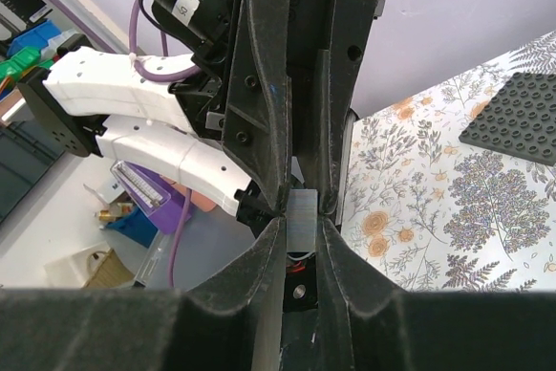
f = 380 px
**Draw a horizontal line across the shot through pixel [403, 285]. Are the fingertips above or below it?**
above

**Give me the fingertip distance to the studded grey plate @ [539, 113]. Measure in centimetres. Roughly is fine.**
42 centimetres

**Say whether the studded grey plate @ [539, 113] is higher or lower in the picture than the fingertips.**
higher

